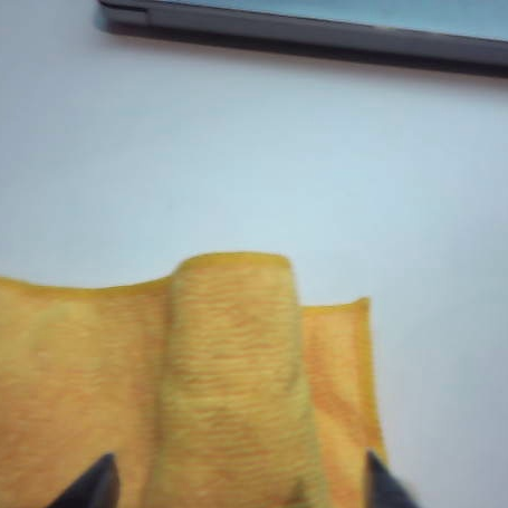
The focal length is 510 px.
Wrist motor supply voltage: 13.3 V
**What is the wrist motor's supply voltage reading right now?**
13.3 V

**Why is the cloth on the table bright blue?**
It isn't blue; it's yellow-orange.

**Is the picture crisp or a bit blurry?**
A bit blurry

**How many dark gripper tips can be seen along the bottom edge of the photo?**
Two

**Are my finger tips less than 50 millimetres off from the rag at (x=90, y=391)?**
nope

